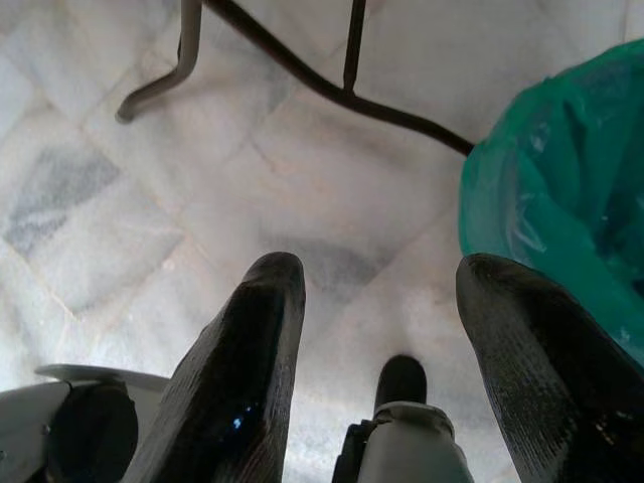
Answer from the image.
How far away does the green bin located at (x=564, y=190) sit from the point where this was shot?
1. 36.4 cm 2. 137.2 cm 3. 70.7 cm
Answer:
1.
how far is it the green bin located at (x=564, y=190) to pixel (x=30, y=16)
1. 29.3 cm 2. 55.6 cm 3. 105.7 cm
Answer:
3.
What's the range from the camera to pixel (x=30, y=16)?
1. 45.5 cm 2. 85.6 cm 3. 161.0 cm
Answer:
2.
